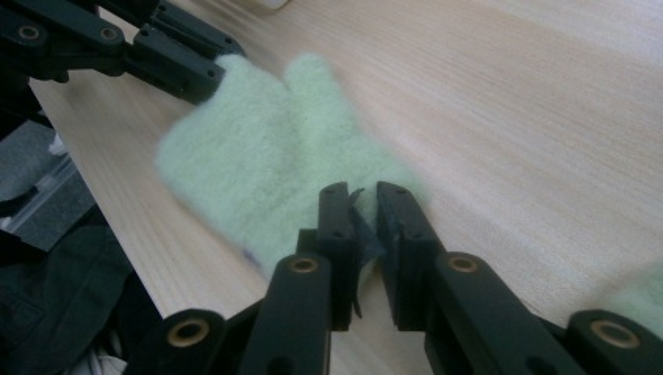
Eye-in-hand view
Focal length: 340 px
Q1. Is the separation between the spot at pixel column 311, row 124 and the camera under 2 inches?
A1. no

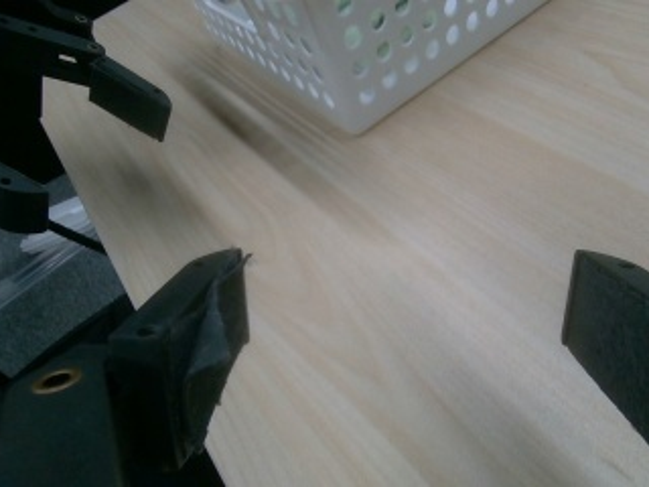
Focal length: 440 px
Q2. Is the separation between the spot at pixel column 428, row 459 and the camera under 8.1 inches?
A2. yes

